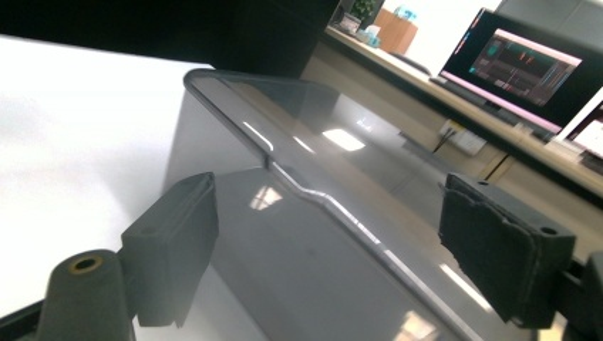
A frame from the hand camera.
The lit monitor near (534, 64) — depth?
It's roughly 1374mm from the lens.
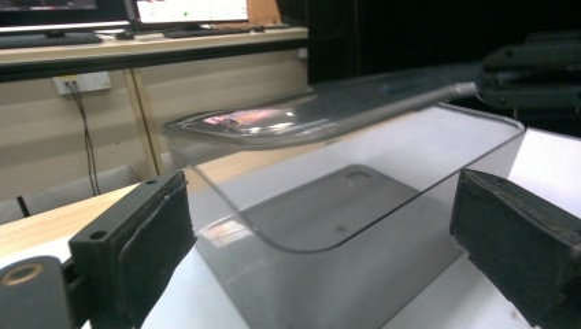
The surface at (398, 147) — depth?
It's roughly 324mm from the lens.
